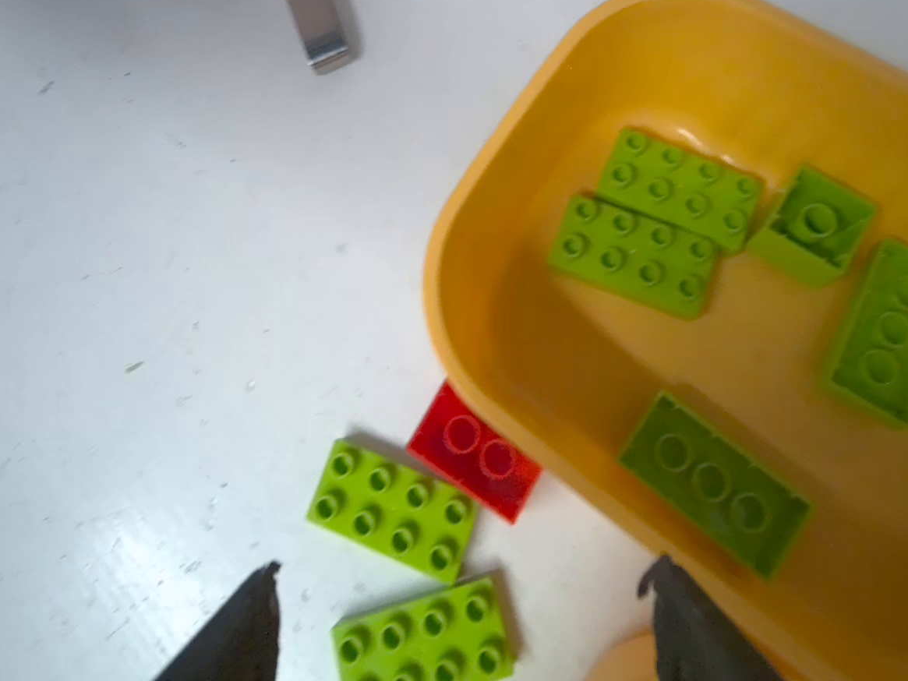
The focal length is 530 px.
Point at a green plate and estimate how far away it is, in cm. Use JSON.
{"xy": [422, 651], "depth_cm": 19.5}
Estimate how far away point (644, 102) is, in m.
0.232
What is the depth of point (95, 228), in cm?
26.0
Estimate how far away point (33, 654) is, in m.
0.216
